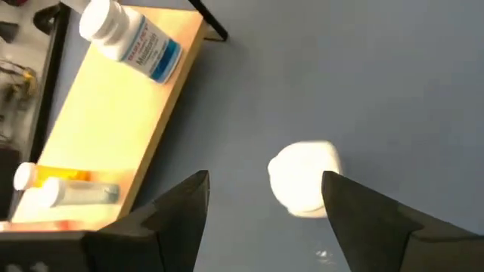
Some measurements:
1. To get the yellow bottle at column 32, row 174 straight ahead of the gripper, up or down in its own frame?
Down
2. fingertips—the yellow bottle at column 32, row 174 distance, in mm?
272 millimetres
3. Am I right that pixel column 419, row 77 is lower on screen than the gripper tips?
No
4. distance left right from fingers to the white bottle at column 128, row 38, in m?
Left 0.112 metres
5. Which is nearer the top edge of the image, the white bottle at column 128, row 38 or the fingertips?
The white bottle at column 128, row 38
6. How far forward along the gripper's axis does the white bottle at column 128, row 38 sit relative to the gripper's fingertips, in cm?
13.3 centimetres
